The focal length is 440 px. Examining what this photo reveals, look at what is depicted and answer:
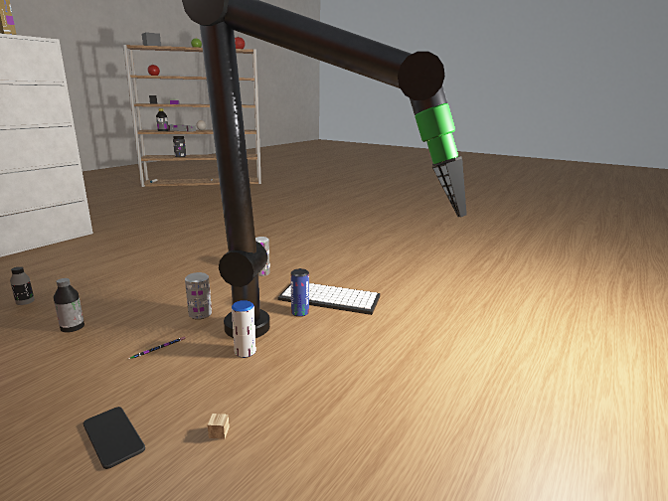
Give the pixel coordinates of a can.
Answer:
(299, 292)

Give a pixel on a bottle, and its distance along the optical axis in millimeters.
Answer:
[21, 286], 1290 millimeters

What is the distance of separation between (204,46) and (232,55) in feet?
0.200

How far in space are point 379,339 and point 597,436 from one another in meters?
0.518

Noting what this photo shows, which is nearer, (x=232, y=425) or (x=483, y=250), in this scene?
(x=232, y=425)

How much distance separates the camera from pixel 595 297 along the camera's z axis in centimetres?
144.6

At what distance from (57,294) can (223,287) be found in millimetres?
477

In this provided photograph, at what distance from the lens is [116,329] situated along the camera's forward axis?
1187 mm

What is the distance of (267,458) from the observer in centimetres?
78.3

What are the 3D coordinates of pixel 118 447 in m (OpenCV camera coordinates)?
(-0.390, 0.358, 0.787)

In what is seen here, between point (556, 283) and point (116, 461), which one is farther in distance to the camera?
point (556, 283)

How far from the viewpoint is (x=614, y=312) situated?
4.428ft

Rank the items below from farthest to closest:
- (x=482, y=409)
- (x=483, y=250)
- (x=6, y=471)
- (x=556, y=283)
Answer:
(x=483, y=250)
(x=556, y=283)
(x=482, y=409)
(x=6, y=471)

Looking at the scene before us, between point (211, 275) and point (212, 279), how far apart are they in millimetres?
36

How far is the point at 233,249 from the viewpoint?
3.591 feet

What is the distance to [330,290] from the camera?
1.411 metres

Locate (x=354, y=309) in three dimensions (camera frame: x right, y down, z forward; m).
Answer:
(0.060, 0.177, 1.308)

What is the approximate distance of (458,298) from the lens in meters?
1.416

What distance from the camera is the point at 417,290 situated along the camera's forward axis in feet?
4.810
